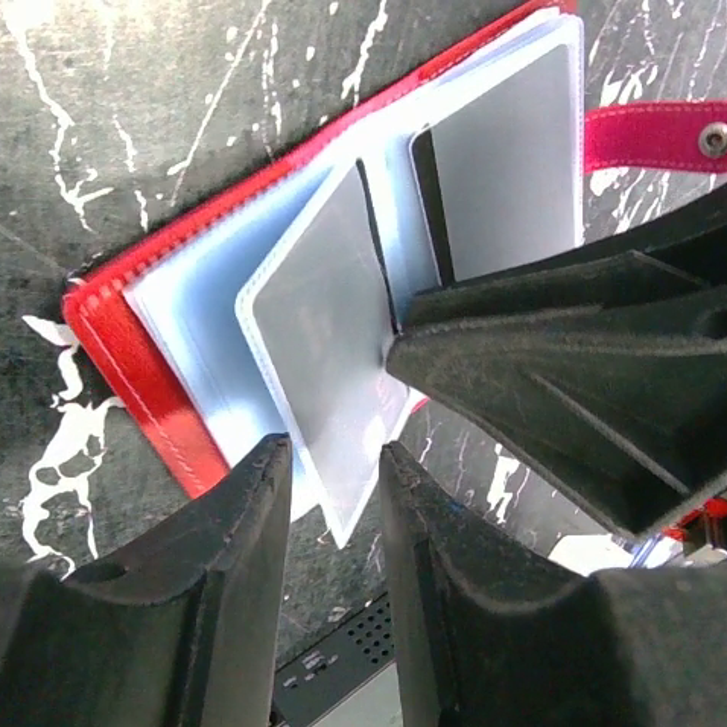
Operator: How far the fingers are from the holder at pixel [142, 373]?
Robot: about 1.8 in
